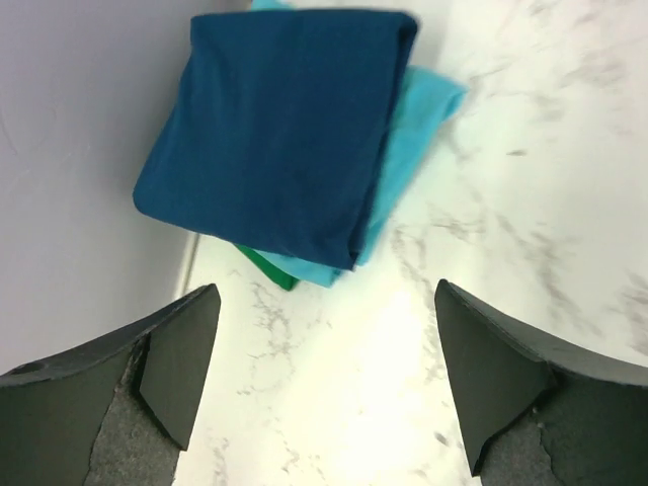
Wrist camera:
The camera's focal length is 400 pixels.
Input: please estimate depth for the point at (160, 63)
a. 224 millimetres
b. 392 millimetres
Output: b
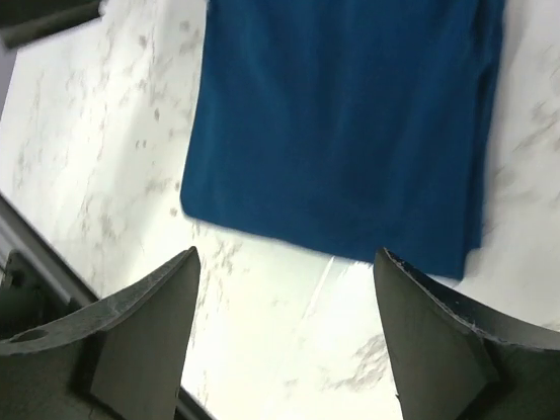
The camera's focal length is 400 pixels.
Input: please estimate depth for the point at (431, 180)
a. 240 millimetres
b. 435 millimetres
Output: a
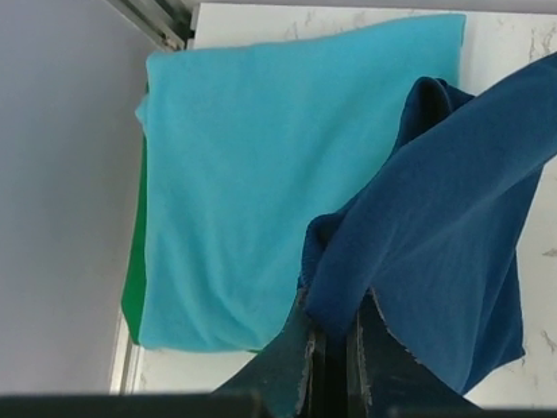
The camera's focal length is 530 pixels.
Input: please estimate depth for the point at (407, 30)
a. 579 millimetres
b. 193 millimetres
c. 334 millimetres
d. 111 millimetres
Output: c
